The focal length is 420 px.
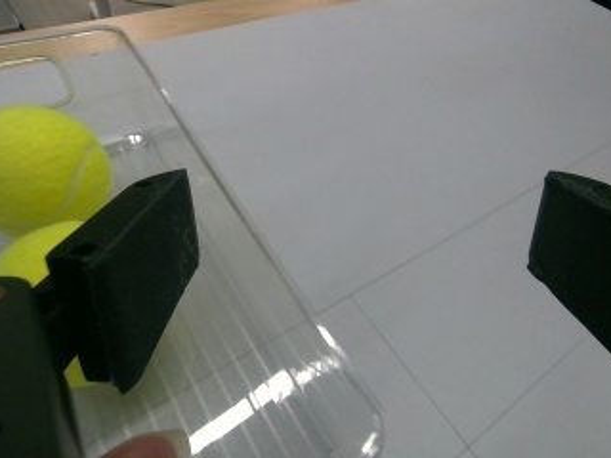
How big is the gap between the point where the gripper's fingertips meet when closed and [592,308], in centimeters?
5.6

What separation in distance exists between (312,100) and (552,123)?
0.211 m

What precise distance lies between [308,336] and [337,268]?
45 millimetres

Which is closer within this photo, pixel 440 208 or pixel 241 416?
pixel 241 416

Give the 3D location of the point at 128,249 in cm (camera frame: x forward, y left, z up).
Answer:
(7.6, 3.1, -0.4)

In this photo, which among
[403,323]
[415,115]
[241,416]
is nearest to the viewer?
[241,416]

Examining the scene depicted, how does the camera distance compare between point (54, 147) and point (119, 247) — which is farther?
point (54, 147)

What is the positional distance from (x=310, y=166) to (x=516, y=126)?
0.611 ft

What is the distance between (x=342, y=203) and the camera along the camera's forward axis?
0.270 m

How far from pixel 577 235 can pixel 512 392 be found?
0.151 m

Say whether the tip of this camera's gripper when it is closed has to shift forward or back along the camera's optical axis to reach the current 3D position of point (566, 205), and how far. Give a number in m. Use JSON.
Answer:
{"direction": "back", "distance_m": 0.024}

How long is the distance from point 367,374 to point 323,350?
0.025 metres

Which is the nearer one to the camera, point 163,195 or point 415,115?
point 163,195

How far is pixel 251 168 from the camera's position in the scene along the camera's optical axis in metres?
0.285

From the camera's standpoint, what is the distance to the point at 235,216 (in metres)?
0.257

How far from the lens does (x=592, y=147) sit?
32.8cm

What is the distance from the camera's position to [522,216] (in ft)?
0.897

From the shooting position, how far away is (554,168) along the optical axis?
0.306 metres

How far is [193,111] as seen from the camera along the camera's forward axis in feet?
1.052

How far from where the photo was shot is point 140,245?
0.079 meters

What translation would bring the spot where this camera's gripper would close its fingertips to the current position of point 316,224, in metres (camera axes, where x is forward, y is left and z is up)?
(0.151, 0.006, -0.002)

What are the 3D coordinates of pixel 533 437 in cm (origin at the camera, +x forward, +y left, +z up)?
(18.6, -10.7, -9.9)

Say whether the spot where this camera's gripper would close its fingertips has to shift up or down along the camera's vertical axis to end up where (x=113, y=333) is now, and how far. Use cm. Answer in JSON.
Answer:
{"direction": "down", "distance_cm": 2.2}

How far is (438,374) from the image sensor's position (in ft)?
0.664

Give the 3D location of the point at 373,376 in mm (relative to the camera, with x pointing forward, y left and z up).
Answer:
(200, -33, -72)

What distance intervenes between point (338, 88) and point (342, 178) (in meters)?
0.108

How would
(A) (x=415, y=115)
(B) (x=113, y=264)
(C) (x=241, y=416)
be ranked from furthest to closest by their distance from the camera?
1. (A) (x=415, y=115)
2. (C) (x=241, y=416)
3. (B) (x=113, y=264)
